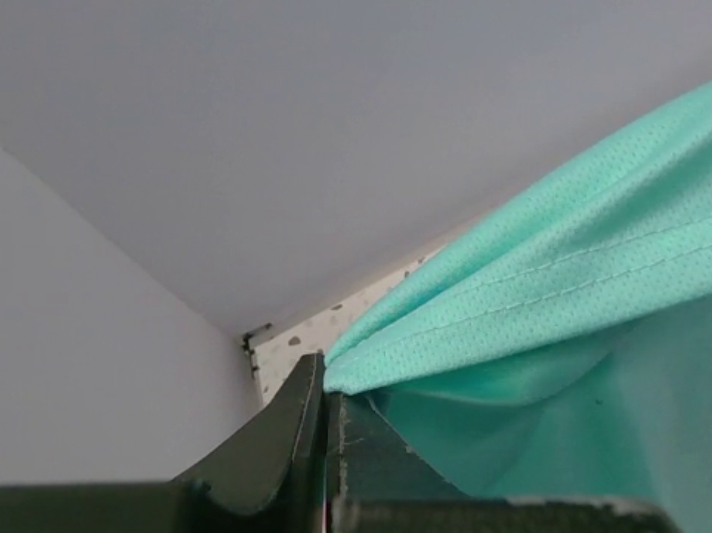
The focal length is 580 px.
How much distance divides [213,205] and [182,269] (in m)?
0.109

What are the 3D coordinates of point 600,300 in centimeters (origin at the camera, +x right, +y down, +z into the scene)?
(4.3, 0.6, 10.1)

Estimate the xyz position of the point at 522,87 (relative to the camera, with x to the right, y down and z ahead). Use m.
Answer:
(0.188, -0.202, 0.649)

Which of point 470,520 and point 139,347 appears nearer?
point 470,520

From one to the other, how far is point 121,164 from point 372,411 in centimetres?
58.4

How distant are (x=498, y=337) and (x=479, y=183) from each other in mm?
653

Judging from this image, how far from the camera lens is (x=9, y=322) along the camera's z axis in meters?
0.481

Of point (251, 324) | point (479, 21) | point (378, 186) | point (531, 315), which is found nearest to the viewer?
point (531, 315)

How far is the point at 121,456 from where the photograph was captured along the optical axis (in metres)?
0.520

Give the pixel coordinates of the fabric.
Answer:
[619,312]

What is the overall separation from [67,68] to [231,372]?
1.399ft

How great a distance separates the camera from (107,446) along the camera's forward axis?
51.1 cm

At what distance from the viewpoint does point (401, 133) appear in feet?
2.156

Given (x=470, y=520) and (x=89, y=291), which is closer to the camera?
(x=470, y=520)

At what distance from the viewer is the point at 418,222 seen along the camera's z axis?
75.5 cm

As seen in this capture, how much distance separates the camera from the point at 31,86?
540mm

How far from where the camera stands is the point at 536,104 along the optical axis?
26.38 inches

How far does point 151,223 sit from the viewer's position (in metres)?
0.674
